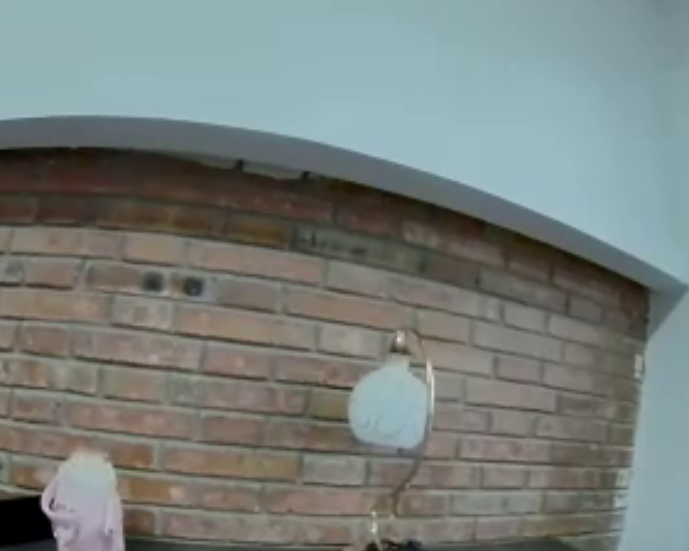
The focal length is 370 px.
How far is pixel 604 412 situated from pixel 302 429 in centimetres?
71.6

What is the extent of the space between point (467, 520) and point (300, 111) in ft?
2.646

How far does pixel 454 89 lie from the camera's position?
69.1 cm

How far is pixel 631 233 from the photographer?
689 millimetres

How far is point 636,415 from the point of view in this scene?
2.363 feet

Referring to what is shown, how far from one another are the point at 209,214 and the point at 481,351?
22.70 inches

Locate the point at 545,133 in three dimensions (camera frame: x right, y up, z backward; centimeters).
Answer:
(38.5, 31.4, -70.7)

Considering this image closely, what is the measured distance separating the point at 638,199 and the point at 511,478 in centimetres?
71.8

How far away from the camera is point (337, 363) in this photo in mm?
656

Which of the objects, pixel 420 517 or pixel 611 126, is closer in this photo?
pixel 420 517

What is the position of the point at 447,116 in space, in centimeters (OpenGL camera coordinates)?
(17.1, 29.4, -66.9)

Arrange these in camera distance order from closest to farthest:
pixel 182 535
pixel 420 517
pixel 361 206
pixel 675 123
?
pixel 182 535, pixel 420 517, pixel 361 206, pixel 675 123

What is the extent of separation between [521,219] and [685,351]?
1.776ft

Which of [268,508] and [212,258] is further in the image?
[212,258]

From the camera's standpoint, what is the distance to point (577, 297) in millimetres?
776

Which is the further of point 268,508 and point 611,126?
point 611,126

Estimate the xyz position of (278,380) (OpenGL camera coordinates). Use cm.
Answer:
(-11.9, -17.6, -63.3)

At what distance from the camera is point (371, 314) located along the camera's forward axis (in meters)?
0.690

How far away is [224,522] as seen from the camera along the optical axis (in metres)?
0.546

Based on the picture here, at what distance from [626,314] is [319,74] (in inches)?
34.50

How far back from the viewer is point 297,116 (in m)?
0.619

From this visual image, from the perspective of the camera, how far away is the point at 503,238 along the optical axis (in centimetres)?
77.9

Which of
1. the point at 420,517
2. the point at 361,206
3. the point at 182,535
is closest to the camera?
the point at 182,535
